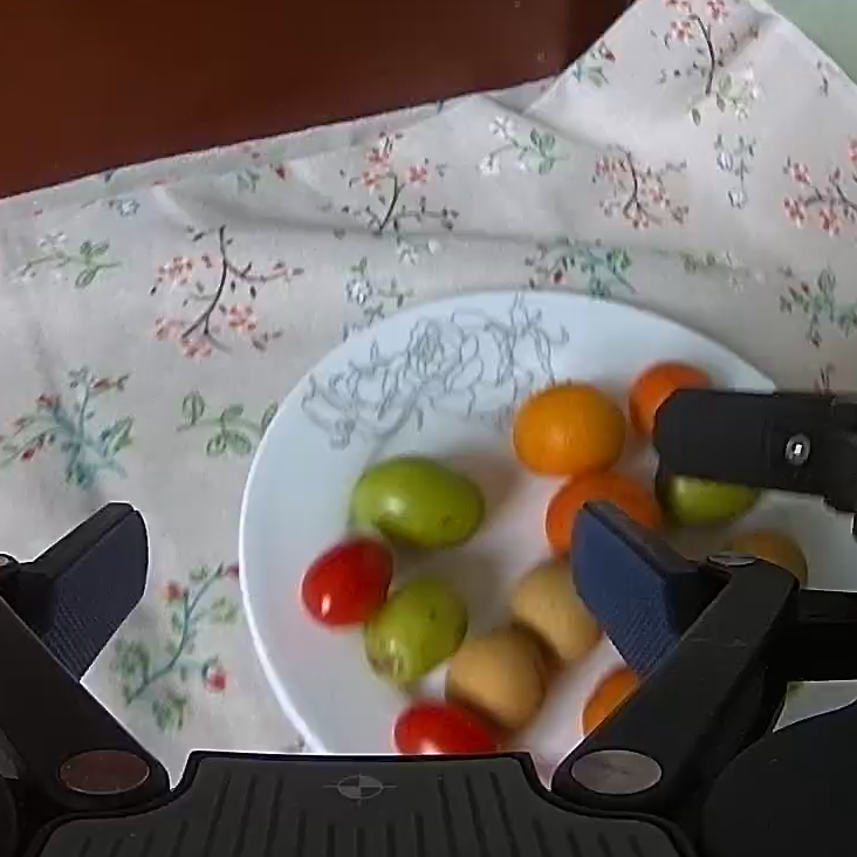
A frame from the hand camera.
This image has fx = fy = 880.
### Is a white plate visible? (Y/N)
Y.

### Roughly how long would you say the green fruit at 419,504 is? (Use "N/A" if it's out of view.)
I'd put the green fruit at 419,504 at 0.037 m.

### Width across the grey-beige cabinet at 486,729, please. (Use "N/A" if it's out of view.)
N/A

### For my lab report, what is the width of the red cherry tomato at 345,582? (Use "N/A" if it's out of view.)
0.027 m wide.

